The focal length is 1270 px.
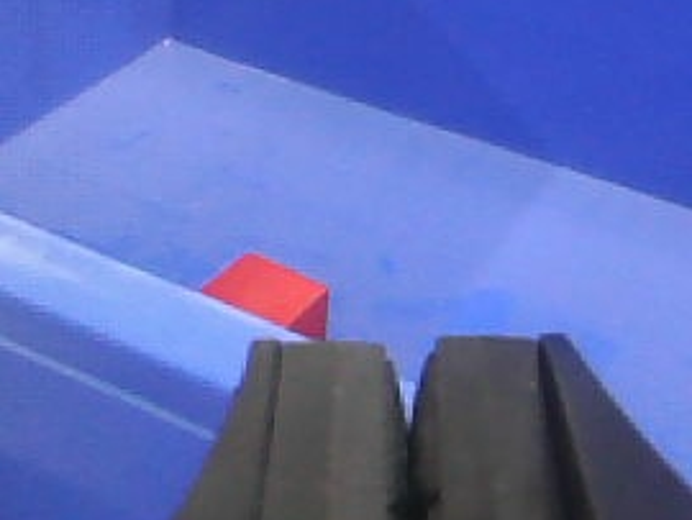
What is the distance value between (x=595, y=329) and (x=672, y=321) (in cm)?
3.1

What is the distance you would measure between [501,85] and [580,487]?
47.6cm

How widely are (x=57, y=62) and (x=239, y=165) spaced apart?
10.1 centimetres

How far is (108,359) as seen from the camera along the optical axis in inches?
8.76

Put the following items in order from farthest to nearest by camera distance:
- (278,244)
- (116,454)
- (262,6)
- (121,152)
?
1. (262,6)
2. (121,152)
3. (278,244)
4. (116,454)

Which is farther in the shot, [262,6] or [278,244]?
[262,6]

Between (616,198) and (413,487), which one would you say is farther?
(616,198)

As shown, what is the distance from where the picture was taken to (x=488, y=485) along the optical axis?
0.325ft

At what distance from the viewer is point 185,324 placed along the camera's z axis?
0.221m

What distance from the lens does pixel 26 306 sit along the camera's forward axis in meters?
0.228

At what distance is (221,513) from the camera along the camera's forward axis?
0.093 metres

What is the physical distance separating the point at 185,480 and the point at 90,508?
0.037 m

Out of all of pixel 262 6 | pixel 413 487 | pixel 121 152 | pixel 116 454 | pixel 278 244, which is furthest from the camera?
pixel 262 6

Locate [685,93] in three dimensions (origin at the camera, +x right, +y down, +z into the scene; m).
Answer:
(0.140, -0.068, 0.512)

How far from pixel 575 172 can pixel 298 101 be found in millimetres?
137

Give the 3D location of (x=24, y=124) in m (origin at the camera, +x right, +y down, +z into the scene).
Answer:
(-0.145, -0.062, 0.574)

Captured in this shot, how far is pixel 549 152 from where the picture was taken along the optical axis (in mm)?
560

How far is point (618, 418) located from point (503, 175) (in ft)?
1.499

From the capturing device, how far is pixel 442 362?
11.6cm

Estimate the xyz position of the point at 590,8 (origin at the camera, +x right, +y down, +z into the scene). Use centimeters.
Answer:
(10.2, -10.5, 51.5)

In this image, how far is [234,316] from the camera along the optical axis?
0.221 meters

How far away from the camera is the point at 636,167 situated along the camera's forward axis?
0.541 meters
